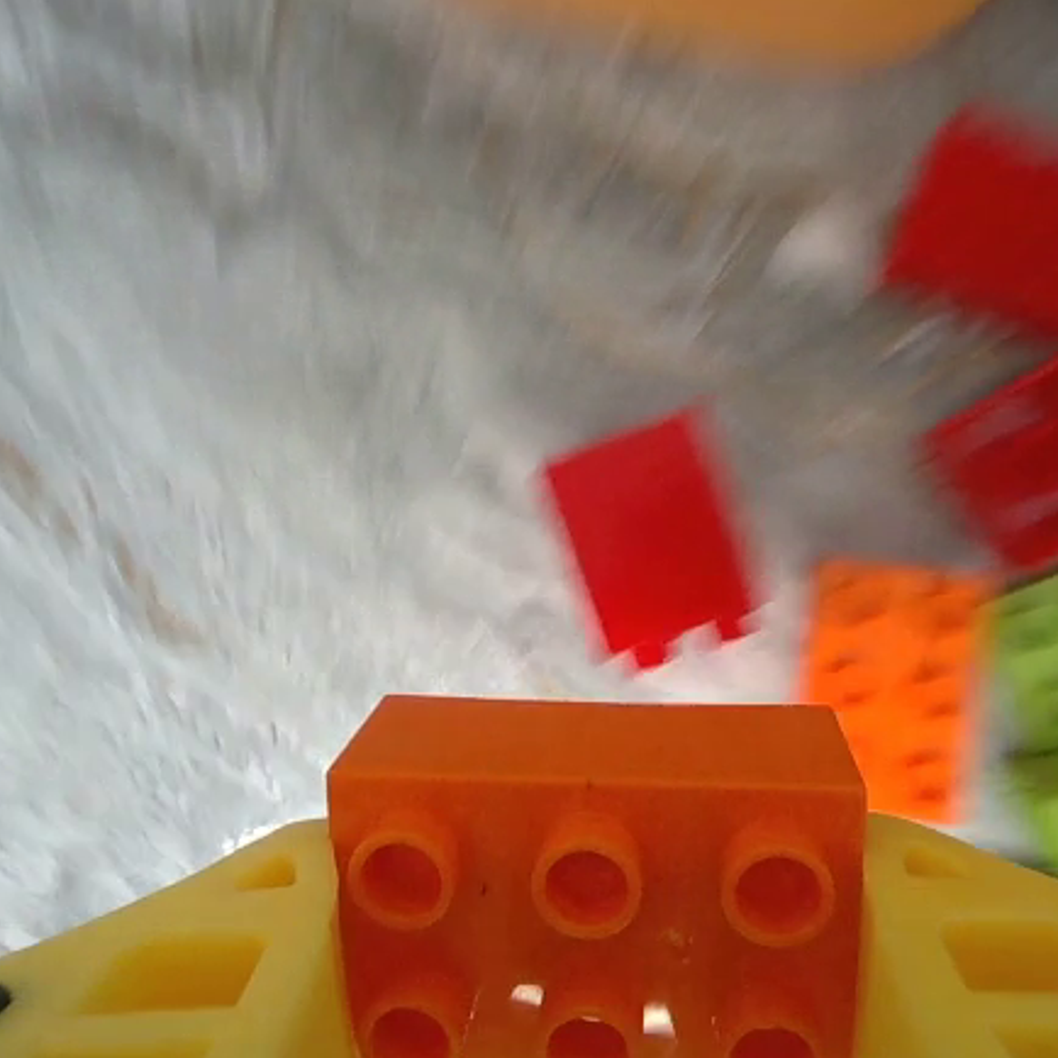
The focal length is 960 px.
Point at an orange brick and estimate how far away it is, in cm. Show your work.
Pixel: (603, 895)
Edge pixels: (344, 893), (858, 906)
Apparent size = √((858 - 344)² + (906 - 893)²) = 514 px
Real size ≈ 4.2 cm
Distance = focal length × real size / apparent size = 960 × 4.2 / 514 = 7.8 cm
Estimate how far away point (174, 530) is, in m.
0.22
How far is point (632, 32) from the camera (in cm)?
20.6
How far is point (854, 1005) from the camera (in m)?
0.08
